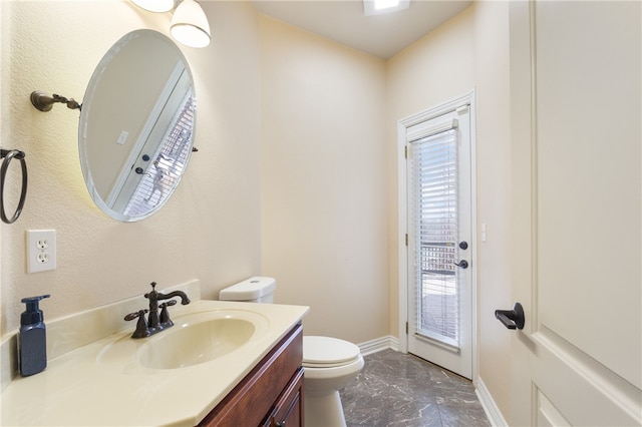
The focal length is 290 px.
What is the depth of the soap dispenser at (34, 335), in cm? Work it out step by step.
Edge pixels: (35, 296), (31, 375)
Actual size ≈ 19.3 cm
Apparent size = √((35 − 31)² + (375 − 296)²) = 79 px
Distance from the camera = focal length × actual size ÷ apparent size = 290 × 19.3 ÷ 79 = 70.8 cm
